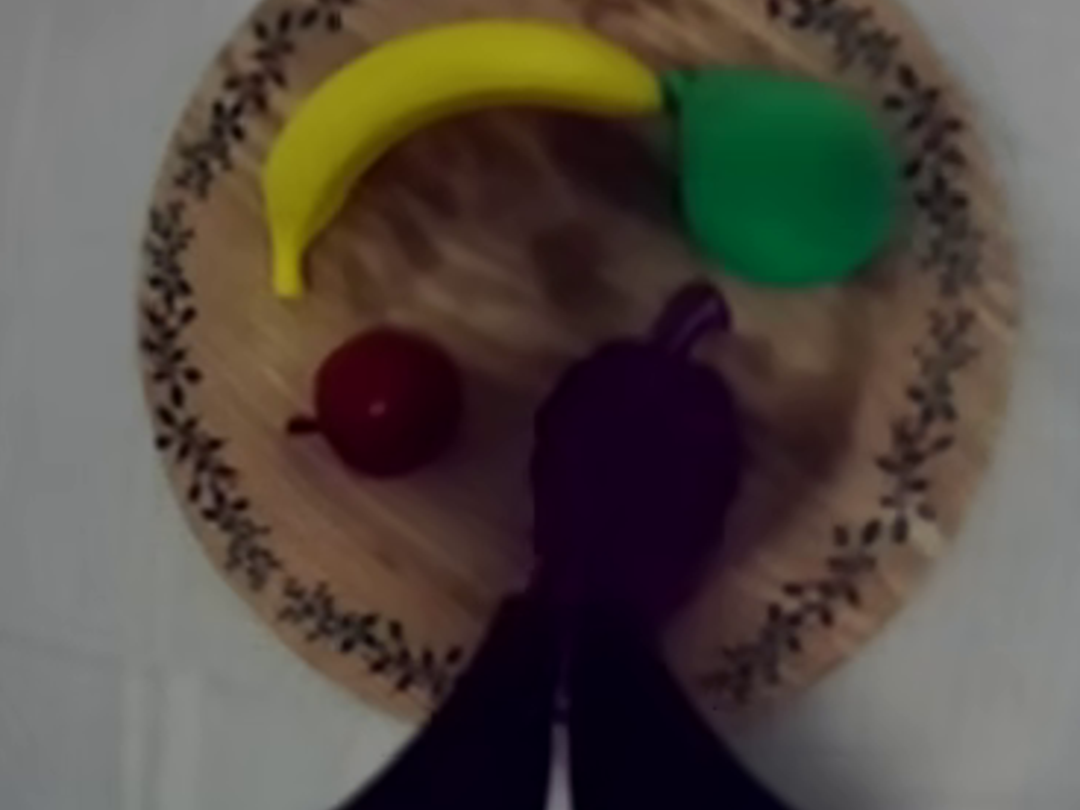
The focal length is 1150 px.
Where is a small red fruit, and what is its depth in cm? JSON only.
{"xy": [382, 418], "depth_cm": 34.7}
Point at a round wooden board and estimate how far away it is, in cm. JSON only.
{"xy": [506, 247], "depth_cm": 38.4}
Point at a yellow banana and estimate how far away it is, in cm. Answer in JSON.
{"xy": [473, 66], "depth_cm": 35.0}
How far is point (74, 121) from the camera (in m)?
0.41
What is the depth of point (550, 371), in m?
0.38
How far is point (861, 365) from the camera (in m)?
0.36
